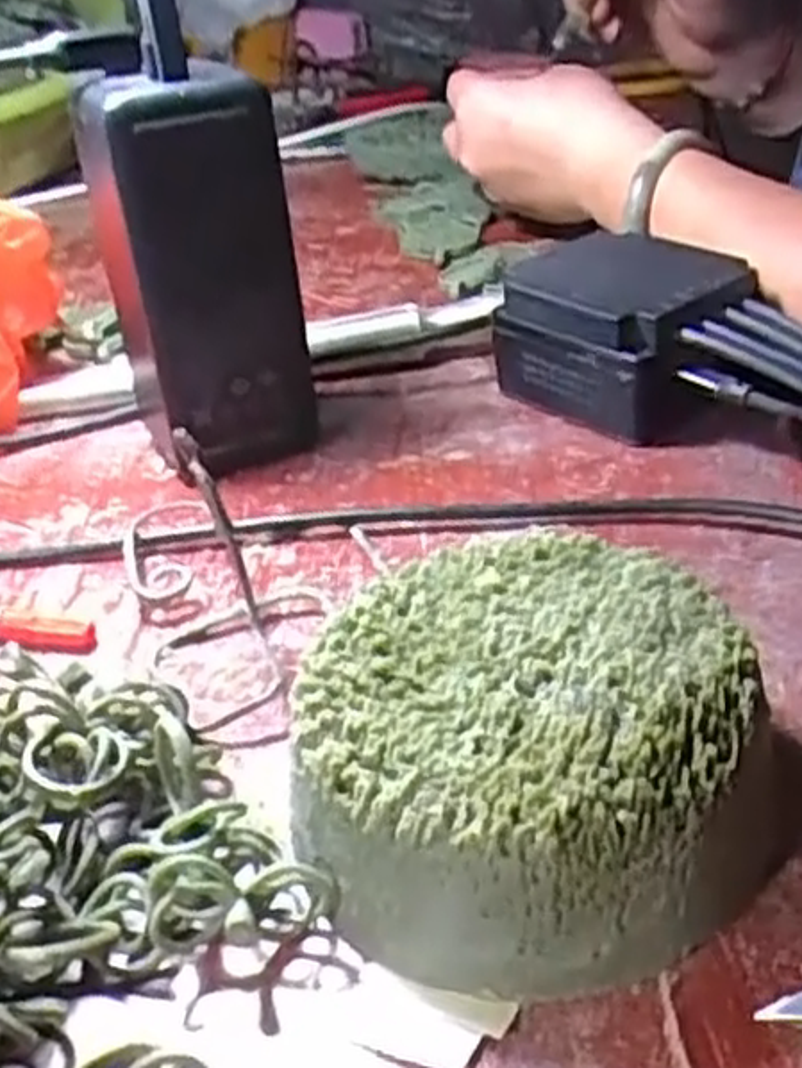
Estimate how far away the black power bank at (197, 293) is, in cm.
39.6
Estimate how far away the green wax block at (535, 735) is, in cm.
26.4
